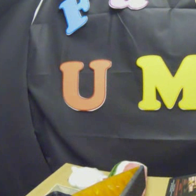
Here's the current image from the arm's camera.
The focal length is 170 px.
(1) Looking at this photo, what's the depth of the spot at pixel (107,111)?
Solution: 0.934 m
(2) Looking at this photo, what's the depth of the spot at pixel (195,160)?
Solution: 0.718 m
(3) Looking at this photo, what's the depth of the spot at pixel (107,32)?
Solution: 0.928 m
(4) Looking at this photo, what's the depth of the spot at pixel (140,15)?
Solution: 0.820 m
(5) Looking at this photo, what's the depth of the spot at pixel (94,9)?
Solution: 0.975 m
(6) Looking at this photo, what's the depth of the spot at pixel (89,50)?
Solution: 0.993 m
